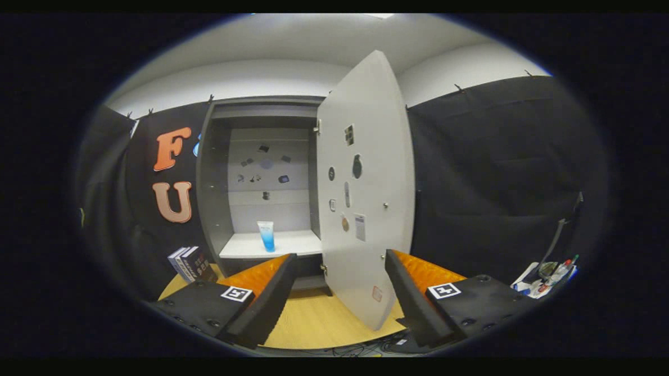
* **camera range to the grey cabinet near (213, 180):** 57.1 centimetres
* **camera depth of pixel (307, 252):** 59.2 centimetres
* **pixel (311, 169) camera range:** 82.1 centimetres
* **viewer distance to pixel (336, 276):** 52.2 centimetres
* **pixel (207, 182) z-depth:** 51.1 centimetres
